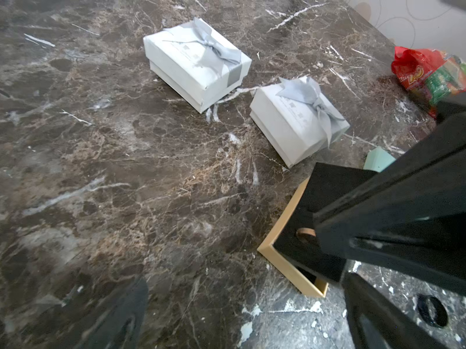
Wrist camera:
> How much farther forward along the approach axis is the red snack packet than the fingertips?
29.8cm
> Is the box at (201, 75) less than 9cm away from the gripper tips or not? Write 1 for yes and 0 for no.
0
> Sideways adjustment for the red snack packet?
right by 31.6cm
